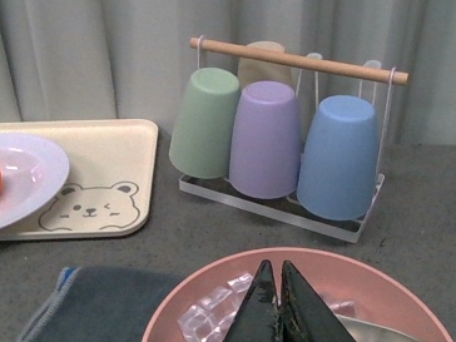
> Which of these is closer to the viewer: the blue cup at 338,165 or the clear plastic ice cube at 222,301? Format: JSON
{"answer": "clear plastic ice cube"}
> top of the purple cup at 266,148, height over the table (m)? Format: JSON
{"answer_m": 0.165}
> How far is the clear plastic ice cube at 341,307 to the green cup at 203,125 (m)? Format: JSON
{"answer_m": 0.245}
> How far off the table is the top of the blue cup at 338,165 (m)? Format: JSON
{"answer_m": 0.164}
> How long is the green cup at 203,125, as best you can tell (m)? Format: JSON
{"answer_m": 0.124}
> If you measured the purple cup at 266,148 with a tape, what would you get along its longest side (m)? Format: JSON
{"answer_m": 0.122}
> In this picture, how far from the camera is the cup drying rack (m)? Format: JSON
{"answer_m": 0.572}
